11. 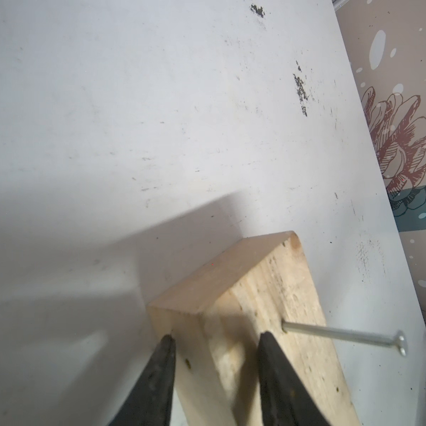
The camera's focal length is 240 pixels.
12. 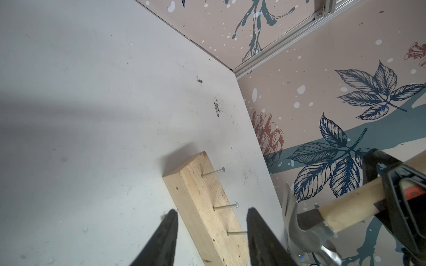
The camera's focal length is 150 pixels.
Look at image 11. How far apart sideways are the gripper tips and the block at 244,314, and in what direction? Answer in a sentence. The left-right offset of the block at 244,314 with respect to the end effector is 0.4 inches to the right.
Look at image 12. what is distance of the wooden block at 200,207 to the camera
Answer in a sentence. From where the picture was taken, the wooden block at 200,207 is about 8.8 inches away.
